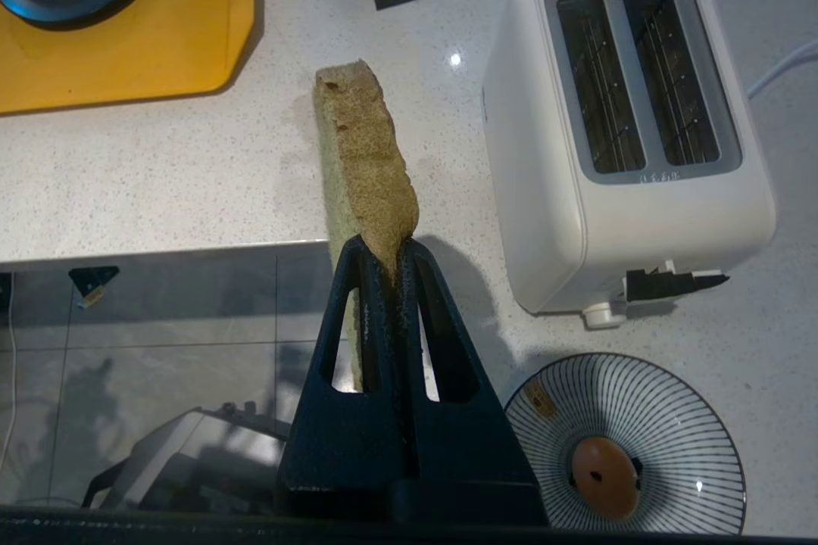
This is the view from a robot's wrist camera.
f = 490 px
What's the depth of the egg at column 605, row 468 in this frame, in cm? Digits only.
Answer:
35.2
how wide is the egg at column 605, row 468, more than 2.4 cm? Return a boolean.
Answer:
True
